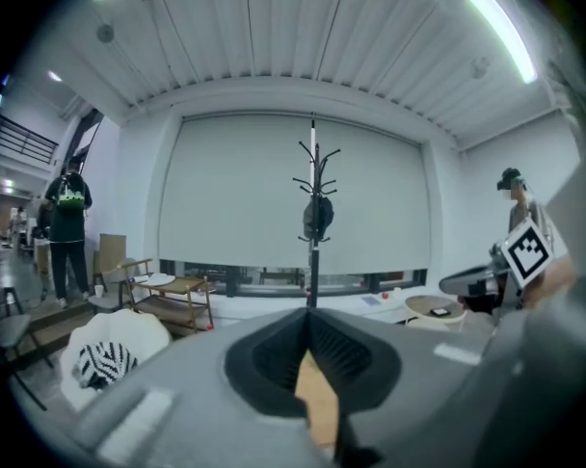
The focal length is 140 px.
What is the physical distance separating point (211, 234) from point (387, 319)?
2.022m

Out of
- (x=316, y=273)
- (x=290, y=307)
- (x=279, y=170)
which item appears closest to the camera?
(x=316, y=273)

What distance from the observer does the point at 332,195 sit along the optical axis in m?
1.410

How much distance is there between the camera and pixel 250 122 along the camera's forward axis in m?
1.353

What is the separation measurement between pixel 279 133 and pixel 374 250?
1636 mm

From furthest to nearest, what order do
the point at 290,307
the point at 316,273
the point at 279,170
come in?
1. the point at 279,170
2. the point at 290,307
3. the point at 316,273

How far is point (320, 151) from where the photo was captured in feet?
4.616

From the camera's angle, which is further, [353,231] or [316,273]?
[353,231]

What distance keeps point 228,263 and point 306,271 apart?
0.777m

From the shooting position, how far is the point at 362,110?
1253 millimetres

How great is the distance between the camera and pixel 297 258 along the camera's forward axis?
4.535 feet

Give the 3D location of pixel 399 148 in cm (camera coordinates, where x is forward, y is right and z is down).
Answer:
(147.9, 139.0, -113.5)

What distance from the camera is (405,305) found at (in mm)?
1005

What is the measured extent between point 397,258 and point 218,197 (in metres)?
2.063

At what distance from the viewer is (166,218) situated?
1.278 m

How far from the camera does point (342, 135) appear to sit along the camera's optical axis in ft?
4.673

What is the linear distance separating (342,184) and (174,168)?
1.842m

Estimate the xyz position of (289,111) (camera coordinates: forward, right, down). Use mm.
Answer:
(1374, -51, -1408)

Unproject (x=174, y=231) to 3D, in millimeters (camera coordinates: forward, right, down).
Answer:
(1287, -1229, -27)

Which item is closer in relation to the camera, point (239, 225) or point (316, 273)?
point (316, 273)

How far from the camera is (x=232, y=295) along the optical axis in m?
1.363

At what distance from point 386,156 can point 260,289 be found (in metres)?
2.159
